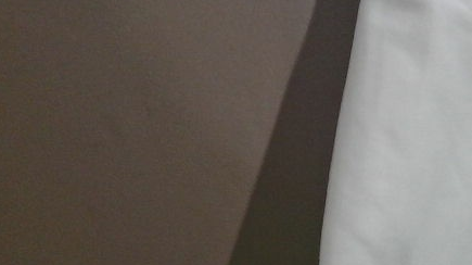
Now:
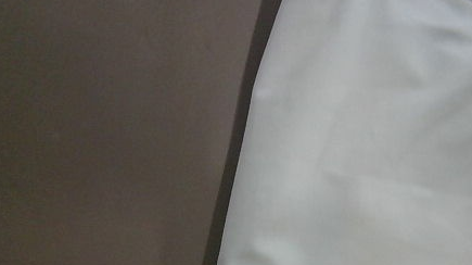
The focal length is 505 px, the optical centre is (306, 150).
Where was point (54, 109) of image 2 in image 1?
out of view
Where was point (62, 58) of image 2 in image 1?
out of view
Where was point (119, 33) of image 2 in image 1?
out of view
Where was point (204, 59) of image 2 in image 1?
out of view
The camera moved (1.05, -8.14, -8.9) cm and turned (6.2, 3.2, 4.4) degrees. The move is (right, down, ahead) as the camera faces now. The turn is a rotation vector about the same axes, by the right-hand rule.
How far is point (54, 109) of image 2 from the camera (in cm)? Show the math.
In image 1: out of view, so can't triangulate
Depth ≈ 26.6 cm
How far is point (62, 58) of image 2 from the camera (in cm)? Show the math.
In image 1: out of view, so can't triangulate
Depth ≈ 26.9 cm
